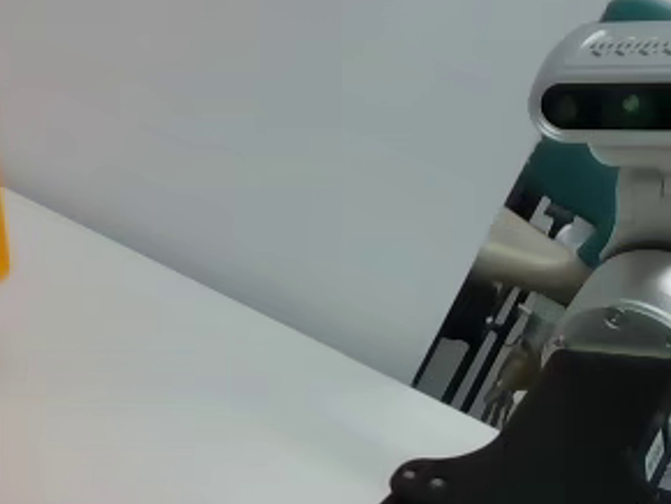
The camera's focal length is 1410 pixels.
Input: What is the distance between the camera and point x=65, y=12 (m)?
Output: 0.836 m
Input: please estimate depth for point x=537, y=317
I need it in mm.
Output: 2455 mm
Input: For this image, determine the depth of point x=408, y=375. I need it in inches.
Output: 33.8 in
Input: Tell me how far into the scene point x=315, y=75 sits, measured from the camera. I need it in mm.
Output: 826 mm
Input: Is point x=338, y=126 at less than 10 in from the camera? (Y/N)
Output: N
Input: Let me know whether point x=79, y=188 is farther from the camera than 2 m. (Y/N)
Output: N
